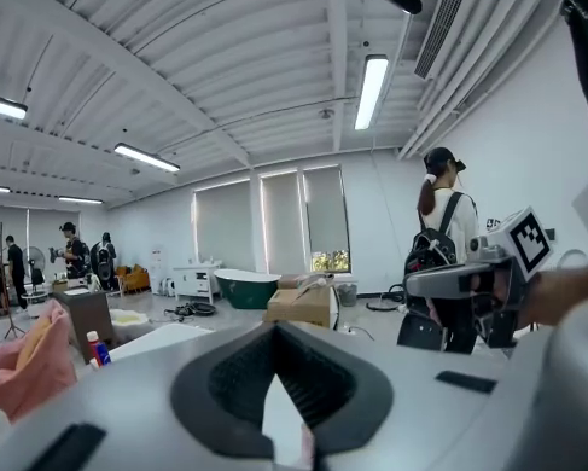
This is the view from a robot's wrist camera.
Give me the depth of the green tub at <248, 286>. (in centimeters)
295.5 cm
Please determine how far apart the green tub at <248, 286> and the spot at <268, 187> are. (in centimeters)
211.0 cm
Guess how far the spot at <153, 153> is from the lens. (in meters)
2.536 m
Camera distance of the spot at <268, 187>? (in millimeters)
3814 mm
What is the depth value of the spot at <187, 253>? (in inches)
158.8 in
